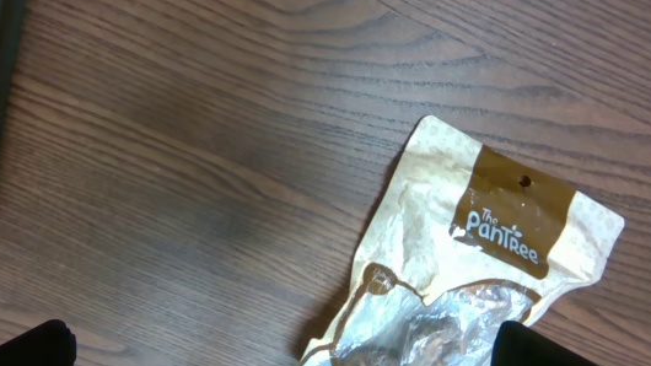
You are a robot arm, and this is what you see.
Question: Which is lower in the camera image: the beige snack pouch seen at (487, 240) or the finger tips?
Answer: the finger tips

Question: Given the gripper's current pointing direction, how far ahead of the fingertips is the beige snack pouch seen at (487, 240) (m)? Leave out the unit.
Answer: 0.139

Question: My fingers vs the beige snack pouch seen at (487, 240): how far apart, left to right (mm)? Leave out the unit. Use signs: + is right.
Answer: +129

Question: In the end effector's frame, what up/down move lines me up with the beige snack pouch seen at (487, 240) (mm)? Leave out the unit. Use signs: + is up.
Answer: -55

